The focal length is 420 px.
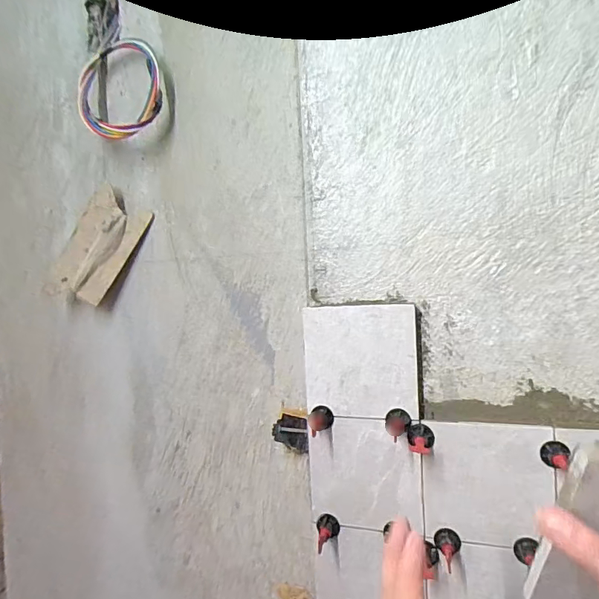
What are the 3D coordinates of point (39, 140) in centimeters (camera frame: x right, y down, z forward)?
(-44.4, -27.3, 72.7)

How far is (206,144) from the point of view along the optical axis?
24.95 inches

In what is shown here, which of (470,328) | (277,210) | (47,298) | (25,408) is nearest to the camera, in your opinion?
(470,328)

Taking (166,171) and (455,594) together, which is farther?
(166,171)

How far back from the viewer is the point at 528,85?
19.82 inches

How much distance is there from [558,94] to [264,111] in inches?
14.53

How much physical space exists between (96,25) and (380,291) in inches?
24.92

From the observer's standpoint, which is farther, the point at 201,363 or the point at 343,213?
the point at 201,363

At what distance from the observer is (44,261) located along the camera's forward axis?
0.719 m

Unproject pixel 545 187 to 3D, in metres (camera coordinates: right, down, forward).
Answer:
(0.290, -0.132, 0.501)

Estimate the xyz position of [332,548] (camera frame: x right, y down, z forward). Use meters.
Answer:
(0.045, 0.342, 0.582)

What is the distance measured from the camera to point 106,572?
2.385 feet

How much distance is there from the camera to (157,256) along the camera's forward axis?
665mm

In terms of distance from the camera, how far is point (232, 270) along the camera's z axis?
638 millimetres

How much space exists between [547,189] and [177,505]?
2.290 feet

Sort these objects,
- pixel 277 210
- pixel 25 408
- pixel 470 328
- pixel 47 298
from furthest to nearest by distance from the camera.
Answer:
1. pixel 25 408
2. pixel 47 298
3. pixel 277 210
4. pixel 470 328

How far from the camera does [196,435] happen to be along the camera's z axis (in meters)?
0.668

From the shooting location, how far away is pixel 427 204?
0.545m

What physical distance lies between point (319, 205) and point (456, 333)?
248mm

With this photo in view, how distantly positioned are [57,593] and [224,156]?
81.4cm

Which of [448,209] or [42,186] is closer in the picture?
[448,209]

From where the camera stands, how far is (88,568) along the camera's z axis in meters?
0.740

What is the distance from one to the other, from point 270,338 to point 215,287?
0.117m
